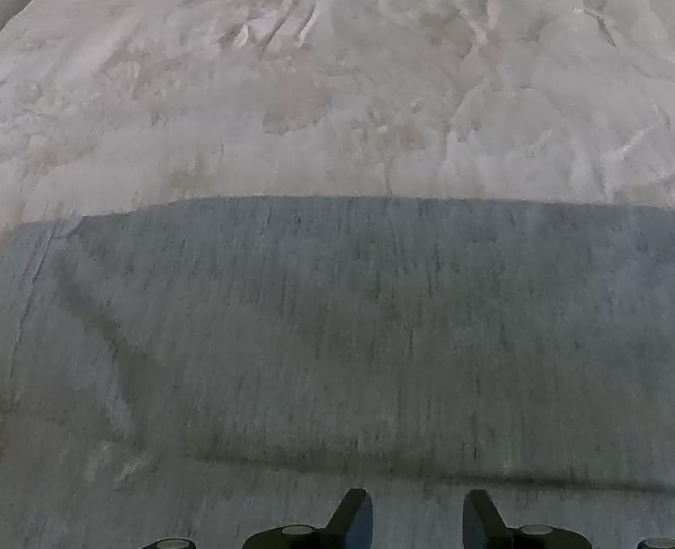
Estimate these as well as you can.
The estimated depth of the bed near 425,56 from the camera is 42.5 centimetres.
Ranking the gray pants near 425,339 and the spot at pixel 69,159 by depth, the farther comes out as the spot at pixel 69,159.
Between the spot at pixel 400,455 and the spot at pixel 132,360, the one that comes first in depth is the spot at pixel 400,455.
